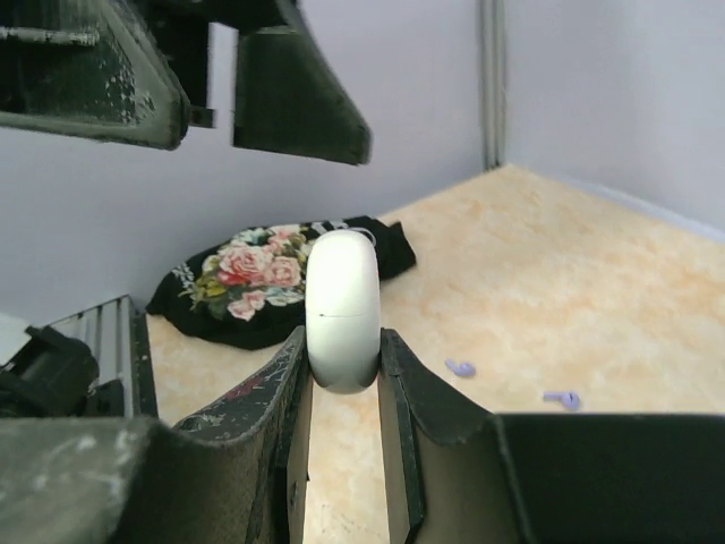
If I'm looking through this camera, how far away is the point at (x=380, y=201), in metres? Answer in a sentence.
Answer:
Along the camera's viewing axis, the point at (x=380, y=201) is 0.849 metres out.
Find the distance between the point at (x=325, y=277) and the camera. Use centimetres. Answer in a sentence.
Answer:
From the viewpoint of this photo, the point at (x=325, y=277) is 11.7 centimetres away.
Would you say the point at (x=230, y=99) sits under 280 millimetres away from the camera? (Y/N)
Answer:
N
